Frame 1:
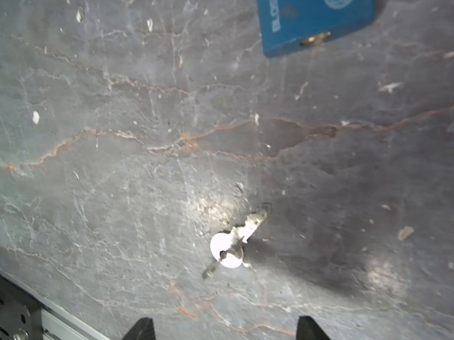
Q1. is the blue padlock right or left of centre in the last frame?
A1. right

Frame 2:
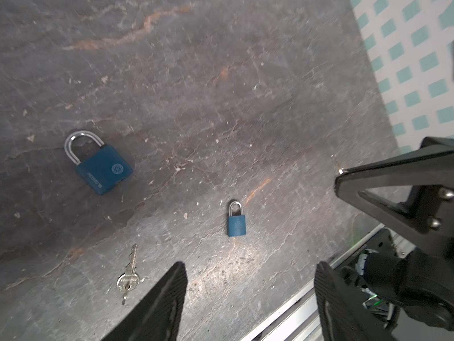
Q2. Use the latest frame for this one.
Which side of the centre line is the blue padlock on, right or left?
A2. left

